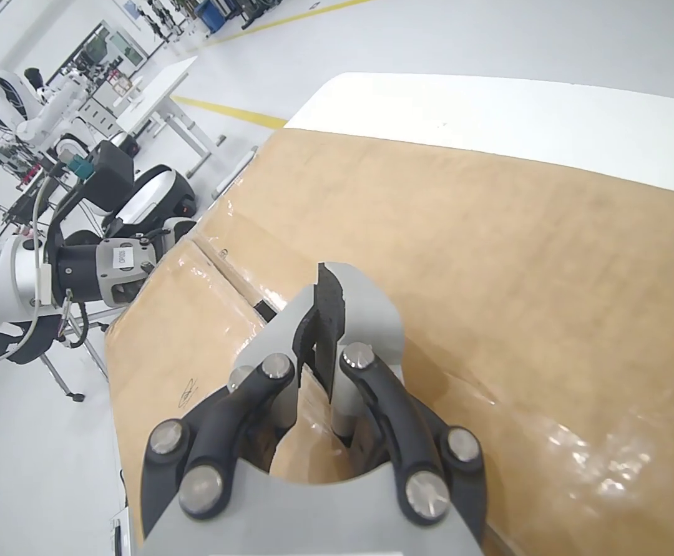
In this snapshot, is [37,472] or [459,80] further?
[37,472]

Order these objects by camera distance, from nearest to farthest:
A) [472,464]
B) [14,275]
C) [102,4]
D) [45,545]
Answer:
[472,464] → [14,275] → [45,545] → [102,4]

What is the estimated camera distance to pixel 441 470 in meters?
0.061

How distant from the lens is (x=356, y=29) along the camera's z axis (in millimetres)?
2182

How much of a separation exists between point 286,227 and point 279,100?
2.480 m

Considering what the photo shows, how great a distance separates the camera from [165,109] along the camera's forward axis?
1.648m

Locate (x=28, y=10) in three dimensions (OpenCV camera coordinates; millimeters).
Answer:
(-5326, -4662, 4312)

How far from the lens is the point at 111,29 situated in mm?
5099

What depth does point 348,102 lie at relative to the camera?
54.6 centimetres

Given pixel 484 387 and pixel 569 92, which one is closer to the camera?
pixel 484 387

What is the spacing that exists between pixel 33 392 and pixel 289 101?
2.973 meters

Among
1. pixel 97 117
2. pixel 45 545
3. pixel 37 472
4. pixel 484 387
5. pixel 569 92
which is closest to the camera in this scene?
pixel 484 387

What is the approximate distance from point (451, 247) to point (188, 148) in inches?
124.42

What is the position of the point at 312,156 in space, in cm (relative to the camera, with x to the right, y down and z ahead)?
(-1.7, -8.2, 20.2)

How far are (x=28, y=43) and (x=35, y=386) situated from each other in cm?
632.6

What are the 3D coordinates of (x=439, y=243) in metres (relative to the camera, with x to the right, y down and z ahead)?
(0.045, -0.016, 0.135)

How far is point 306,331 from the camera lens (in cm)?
10.2

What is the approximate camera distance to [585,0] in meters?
1.192

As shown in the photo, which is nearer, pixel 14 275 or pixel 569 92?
pixel 14 275

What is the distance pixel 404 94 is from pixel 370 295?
480 mm

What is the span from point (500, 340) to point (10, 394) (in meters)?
3.759

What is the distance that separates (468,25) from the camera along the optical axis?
59.51 inches

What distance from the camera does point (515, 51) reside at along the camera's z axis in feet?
4.141
